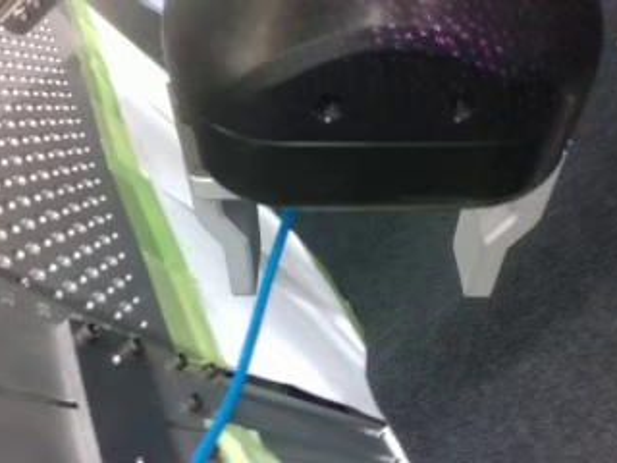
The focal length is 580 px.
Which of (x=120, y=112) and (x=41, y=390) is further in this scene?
(x=120, y=112)

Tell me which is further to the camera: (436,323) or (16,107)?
(436,323)

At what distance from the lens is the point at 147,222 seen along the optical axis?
0.466 m

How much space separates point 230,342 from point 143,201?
0.464 ft

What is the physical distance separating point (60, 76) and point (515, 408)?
0.534 metres

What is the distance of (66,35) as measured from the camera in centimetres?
63.0

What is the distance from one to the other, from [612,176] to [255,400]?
0.441 metres

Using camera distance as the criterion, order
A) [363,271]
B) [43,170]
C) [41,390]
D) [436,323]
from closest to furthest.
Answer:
[41,390]
[43,170]
[436,323]
[363,271]

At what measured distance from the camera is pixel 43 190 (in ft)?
1.229

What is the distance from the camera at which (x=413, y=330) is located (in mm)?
696

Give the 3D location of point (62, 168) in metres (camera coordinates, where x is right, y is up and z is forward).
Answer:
(-0.172, 0.044, 0.417)

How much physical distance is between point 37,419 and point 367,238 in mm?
665

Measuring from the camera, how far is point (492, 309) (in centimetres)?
63.0

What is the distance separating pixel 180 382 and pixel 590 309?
0.422m

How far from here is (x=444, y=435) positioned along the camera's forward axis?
60.2 centimetres

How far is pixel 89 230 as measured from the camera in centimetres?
38.4

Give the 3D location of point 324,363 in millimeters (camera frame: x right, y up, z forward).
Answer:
(17, -134, 591)

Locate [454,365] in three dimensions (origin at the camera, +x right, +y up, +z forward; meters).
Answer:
(0.158, -0.145, 0.630)

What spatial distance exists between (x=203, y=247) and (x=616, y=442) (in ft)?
1.367

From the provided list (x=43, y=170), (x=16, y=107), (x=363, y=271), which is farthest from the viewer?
(x=363, y=271)

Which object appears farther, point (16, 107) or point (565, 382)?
point (565, 382)

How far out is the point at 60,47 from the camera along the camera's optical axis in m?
0.589

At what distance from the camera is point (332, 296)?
0.807 meters
